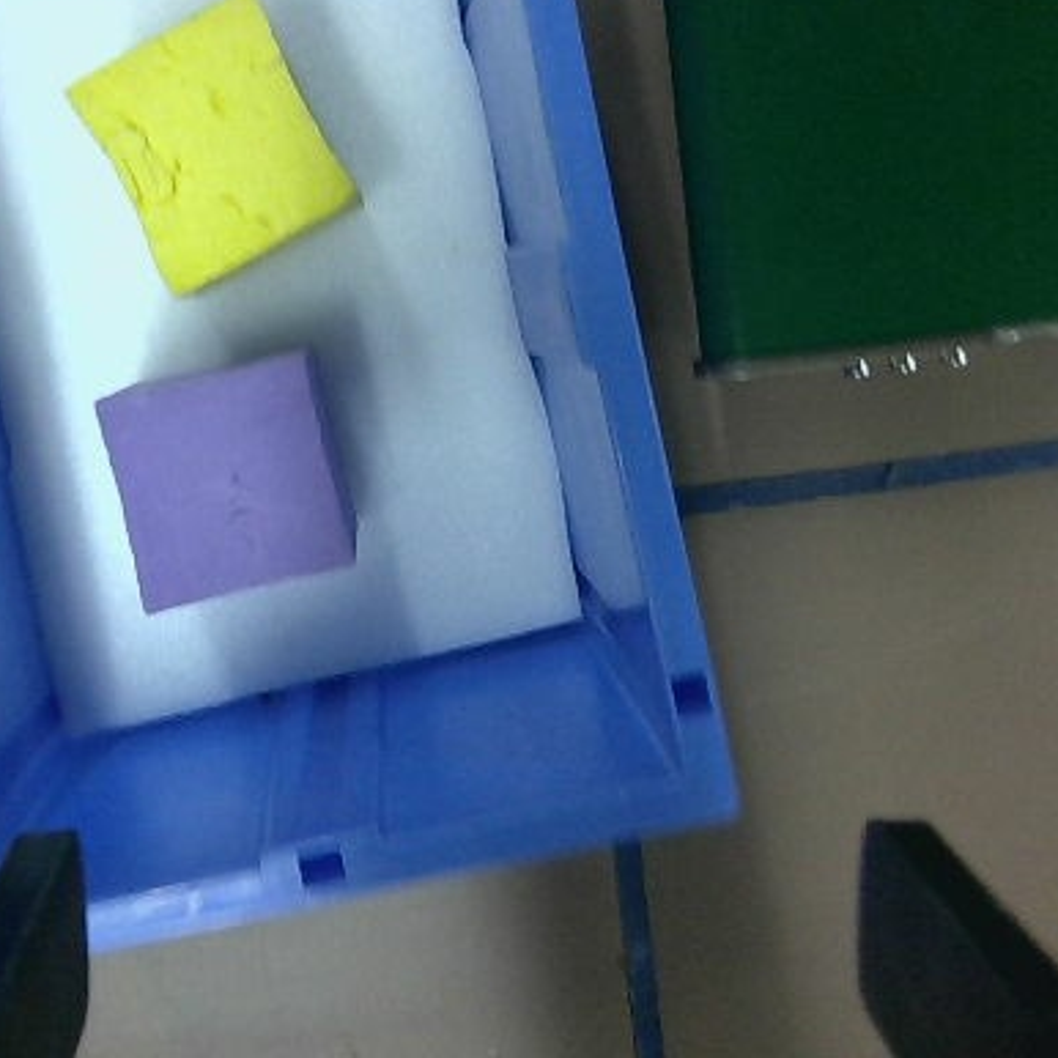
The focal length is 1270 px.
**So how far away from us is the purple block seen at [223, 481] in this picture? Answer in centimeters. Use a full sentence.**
The purple block seen at [223, 481] appears at a camera distance of 34.0 centimetres.

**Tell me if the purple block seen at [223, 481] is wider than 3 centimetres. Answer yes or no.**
yes

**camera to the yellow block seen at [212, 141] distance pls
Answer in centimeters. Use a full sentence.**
The range from the camera to the yellow block seen at [212, 141] is 33.7 centimetres.

